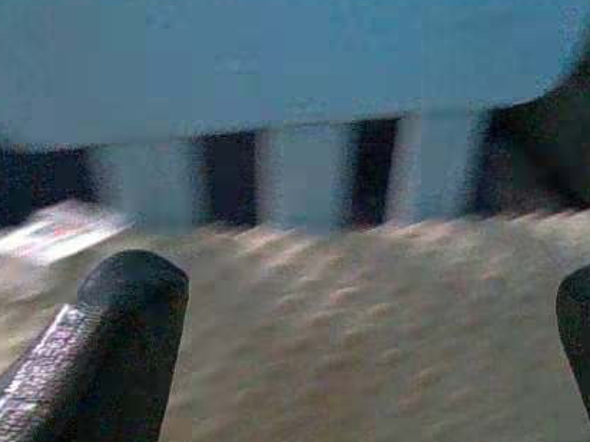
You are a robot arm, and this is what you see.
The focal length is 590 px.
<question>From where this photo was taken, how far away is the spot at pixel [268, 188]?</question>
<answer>approximately 33 centimetres</answer>
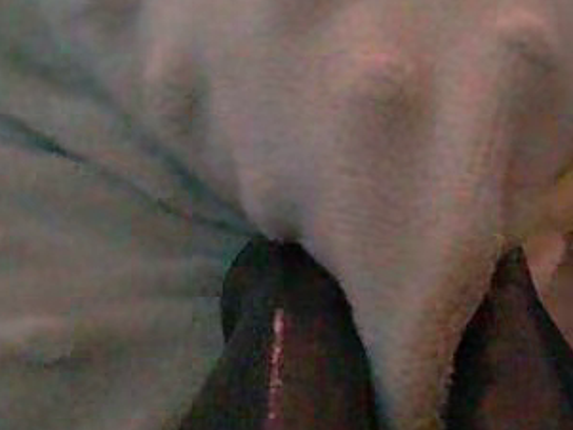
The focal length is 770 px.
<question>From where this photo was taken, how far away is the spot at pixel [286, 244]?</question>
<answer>approximately 7 centimetres</answer>
